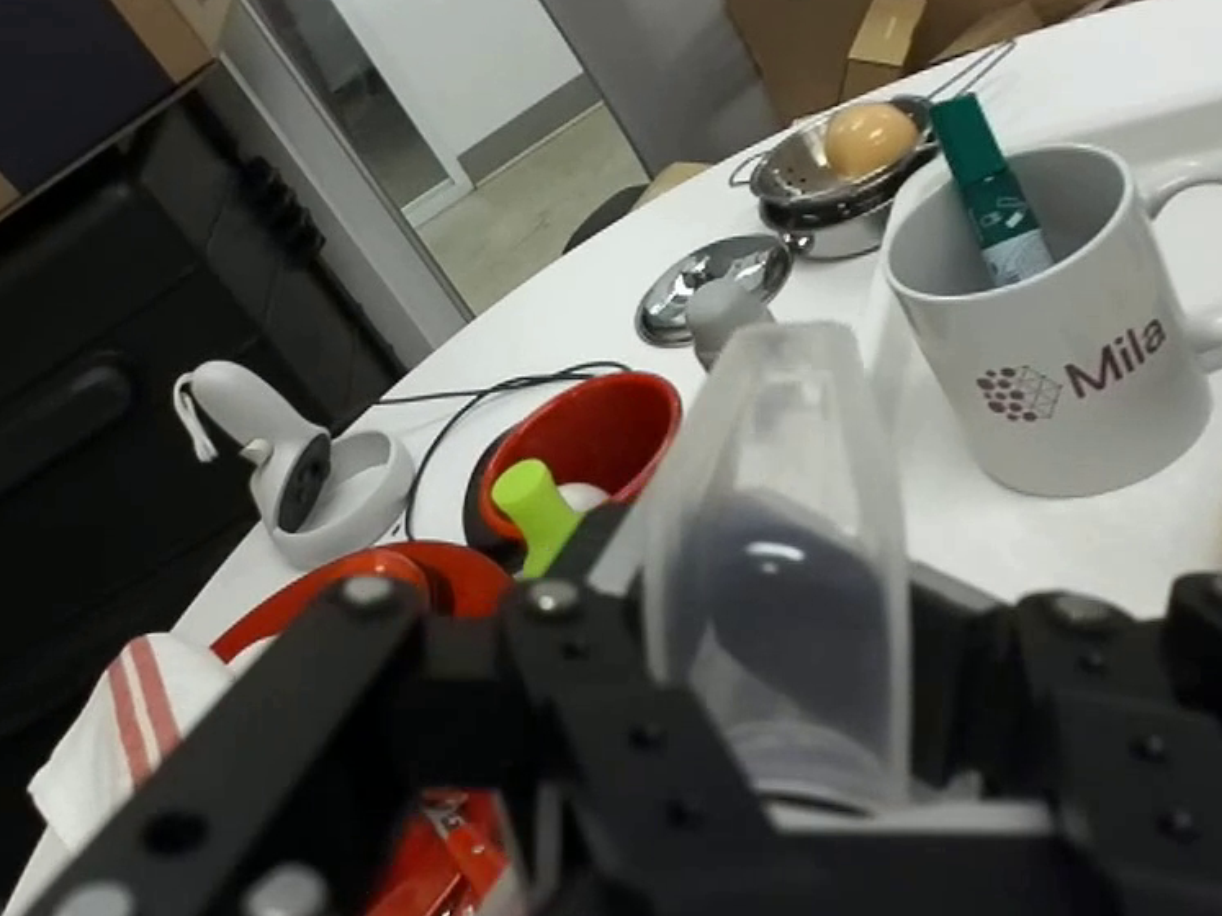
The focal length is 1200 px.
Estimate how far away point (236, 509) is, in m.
1.112
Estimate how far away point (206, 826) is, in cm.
9.3
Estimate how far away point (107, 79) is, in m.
0.905
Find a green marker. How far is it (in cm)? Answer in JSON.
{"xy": [998, 208], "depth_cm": 43.2}
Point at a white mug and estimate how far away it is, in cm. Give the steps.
Location: (1064, 352)
Edges: (1059, 143), (1149, 475)
Size in pixels = √((1149 − 1059)² + (475 − 143)²) = 344 px
True size ≈ 12.1 cm
Depth = focal length × true size ÷ size in pixels = 1200 × 12.1 ÷ 344 = 42.2 cm
